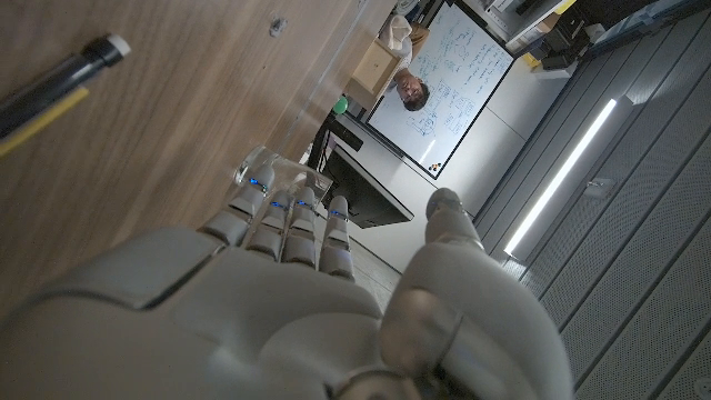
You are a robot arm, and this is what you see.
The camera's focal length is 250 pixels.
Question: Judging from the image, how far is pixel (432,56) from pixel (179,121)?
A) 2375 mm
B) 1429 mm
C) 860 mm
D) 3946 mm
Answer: A

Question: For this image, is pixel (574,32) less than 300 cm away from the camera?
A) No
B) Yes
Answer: B

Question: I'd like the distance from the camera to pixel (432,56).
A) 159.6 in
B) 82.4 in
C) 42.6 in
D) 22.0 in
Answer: B

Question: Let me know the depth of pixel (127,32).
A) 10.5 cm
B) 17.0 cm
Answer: A

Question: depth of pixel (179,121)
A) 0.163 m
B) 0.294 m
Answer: A

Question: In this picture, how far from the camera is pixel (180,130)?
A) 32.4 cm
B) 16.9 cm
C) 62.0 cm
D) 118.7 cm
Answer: B

